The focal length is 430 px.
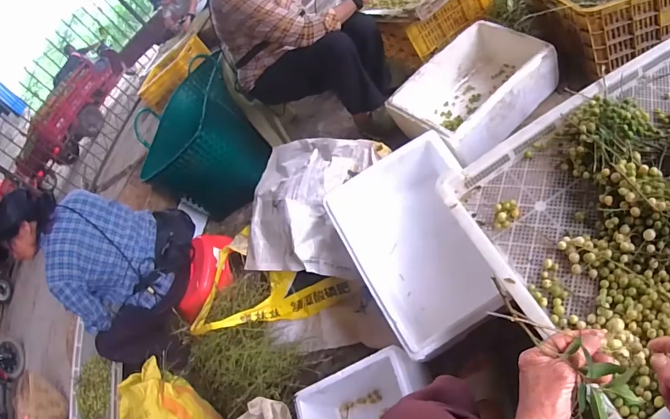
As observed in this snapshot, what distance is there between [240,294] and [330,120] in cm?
82.5

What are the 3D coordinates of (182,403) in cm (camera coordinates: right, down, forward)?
(-49.2, 52.5, 112.3)

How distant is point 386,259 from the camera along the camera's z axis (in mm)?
1072

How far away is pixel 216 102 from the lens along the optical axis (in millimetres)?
1608

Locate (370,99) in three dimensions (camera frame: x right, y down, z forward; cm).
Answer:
(10.1, -36.9, 140.3)

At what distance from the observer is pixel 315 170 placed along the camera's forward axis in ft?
3.74

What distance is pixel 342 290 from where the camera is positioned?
1.21m

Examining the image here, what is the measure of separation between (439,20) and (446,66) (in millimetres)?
266

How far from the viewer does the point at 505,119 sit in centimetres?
113.8

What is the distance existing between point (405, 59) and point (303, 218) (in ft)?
2.64

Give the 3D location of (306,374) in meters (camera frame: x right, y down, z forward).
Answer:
(-0.098, 0.451, 1.140)

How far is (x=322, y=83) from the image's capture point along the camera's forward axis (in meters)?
1.48

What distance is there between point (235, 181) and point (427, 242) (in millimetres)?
1008

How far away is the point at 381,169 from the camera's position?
1076 millimetres

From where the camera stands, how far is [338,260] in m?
1.15

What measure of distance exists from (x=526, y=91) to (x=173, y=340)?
1.34 m

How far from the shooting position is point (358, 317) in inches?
45.68
